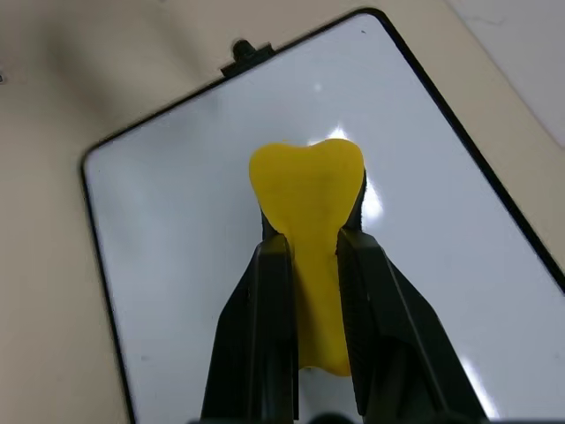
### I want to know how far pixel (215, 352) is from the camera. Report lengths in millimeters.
~63 millimeters.

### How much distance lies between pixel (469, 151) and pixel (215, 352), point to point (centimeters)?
~15.2 centimeters.

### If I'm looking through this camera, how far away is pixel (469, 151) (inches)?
~6.4 inches.

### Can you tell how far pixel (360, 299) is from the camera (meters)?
~0.072 meters.

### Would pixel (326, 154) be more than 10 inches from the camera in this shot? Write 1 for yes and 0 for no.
0

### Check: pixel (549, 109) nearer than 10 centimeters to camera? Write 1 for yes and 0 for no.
0

